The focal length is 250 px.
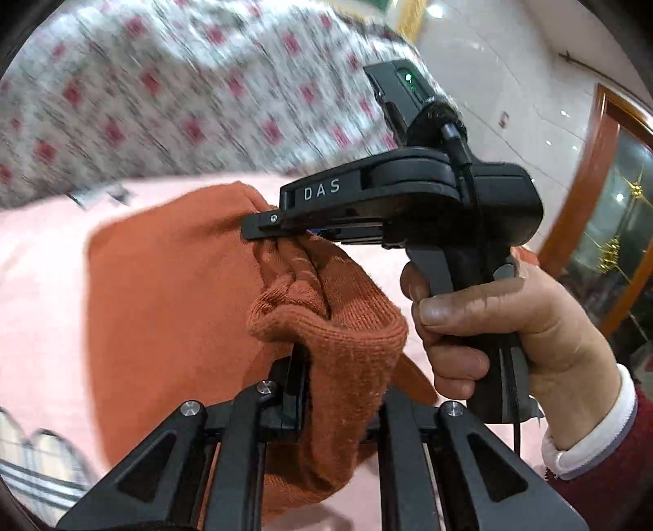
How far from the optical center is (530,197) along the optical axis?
6.3 cm

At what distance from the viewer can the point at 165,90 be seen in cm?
23.7

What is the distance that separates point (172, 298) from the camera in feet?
0.440

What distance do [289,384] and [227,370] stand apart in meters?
0.060

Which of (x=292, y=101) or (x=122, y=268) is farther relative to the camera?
(x=292, y=101)

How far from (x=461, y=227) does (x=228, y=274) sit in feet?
0.427

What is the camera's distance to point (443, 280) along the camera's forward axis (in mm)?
107

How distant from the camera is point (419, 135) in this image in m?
0.089

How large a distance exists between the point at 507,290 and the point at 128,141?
1.516 ft

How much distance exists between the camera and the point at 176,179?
341mm

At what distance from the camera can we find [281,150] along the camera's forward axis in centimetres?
40.6

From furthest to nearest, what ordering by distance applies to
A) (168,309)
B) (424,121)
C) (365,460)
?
(365,460) > (168,309) > (424,121)

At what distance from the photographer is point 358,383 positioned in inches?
2.44

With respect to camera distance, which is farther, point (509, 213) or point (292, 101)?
point (292, 101)

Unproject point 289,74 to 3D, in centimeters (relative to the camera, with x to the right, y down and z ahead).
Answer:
(-5.6, -34.2, 33.0)

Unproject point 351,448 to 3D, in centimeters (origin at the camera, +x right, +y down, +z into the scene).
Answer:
(1.0, 5.8, 6.9)

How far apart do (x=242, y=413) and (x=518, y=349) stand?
4.59 inches

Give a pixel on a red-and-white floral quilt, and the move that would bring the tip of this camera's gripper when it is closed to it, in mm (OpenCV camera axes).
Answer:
(184, 90), offset (-202, -305, 123)
